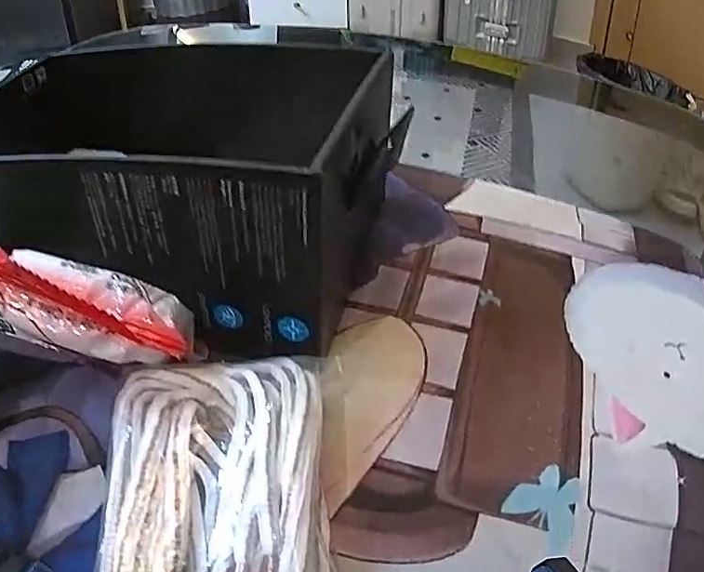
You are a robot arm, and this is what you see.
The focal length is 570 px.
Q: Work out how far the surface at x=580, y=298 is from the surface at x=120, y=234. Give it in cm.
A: 17.7
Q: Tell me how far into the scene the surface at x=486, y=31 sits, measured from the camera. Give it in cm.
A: 165.6
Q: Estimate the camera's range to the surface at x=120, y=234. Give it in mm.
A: 165
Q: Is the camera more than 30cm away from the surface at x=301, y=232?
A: No
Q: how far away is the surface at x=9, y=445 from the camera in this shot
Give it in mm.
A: 157
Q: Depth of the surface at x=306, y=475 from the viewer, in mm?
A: 132
